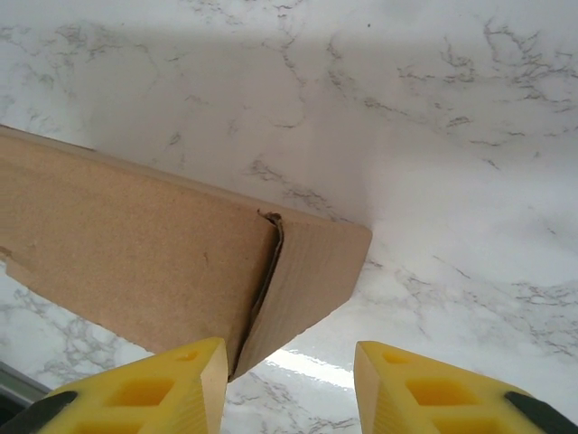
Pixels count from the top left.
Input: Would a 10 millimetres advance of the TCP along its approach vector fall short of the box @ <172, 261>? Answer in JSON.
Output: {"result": true}
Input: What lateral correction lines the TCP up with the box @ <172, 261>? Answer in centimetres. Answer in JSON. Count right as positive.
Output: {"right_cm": -3.6}
